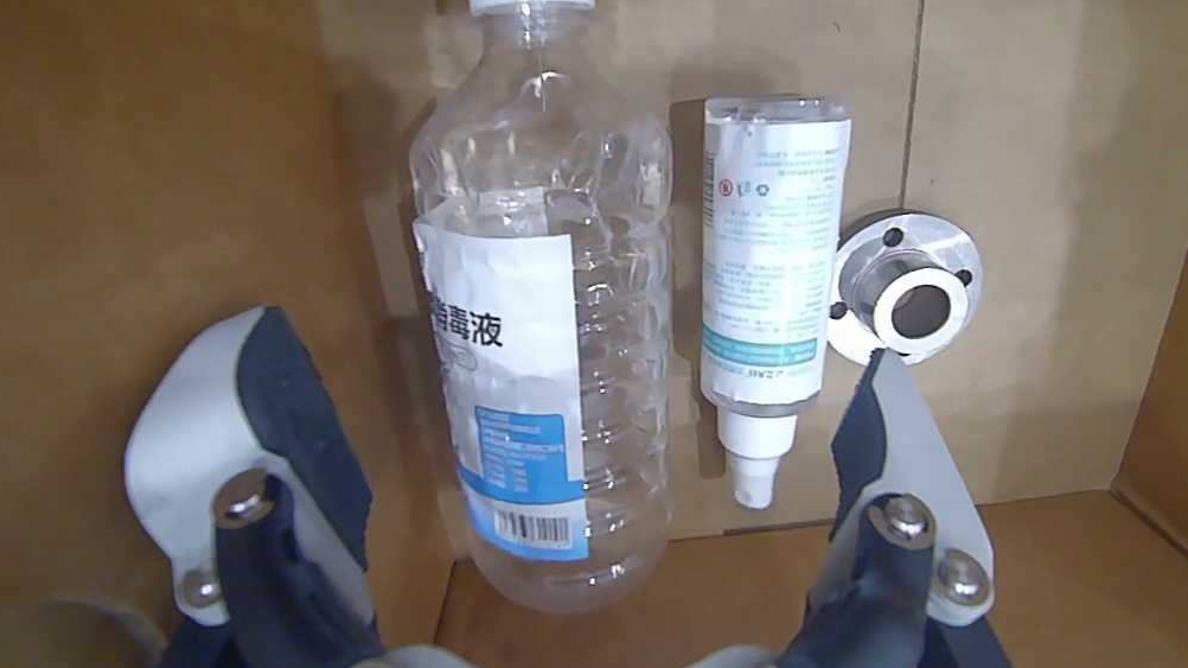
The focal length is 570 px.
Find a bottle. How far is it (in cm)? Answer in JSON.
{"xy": [774, 157], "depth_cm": 14.8}
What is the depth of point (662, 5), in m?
0.170
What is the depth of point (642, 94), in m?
0.180
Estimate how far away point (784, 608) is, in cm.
21.2
